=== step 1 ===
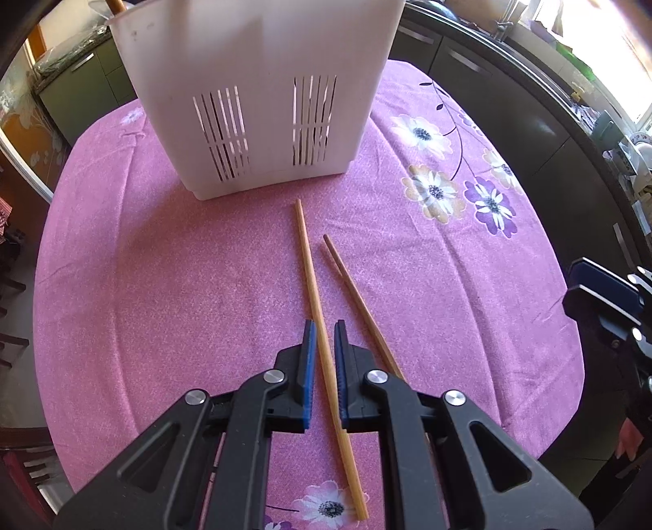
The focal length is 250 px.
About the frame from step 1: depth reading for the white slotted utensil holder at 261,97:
10.8 centimetres
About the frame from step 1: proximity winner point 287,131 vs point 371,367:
point 371,367
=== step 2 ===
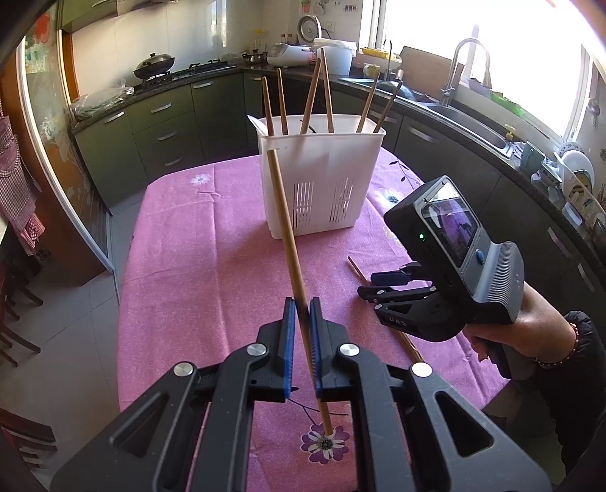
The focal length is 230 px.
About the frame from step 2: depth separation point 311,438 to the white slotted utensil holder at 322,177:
8.9 centimetres
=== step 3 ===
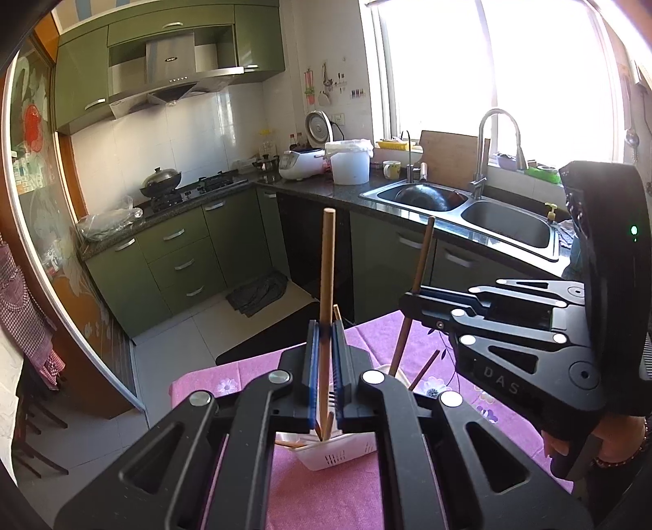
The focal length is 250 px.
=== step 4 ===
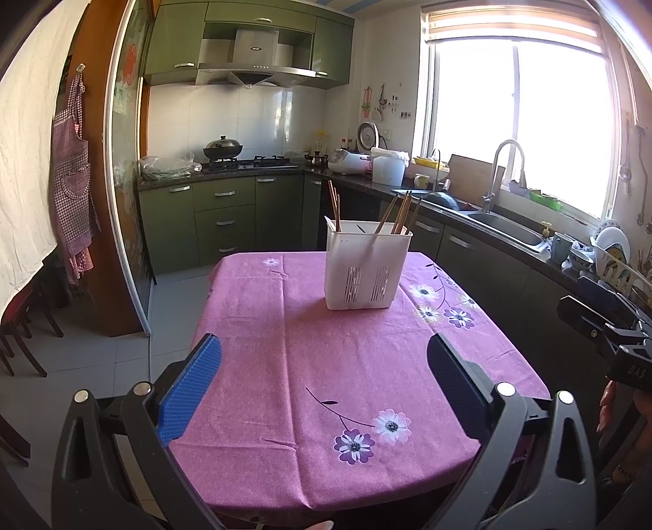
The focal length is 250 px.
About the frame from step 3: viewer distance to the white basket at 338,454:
24.1 centimetres
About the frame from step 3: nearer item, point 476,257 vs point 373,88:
point 476,257
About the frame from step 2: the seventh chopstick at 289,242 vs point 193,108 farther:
point 193,108
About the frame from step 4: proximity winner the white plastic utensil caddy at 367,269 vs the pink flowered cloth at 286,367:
the pink flowered cloth
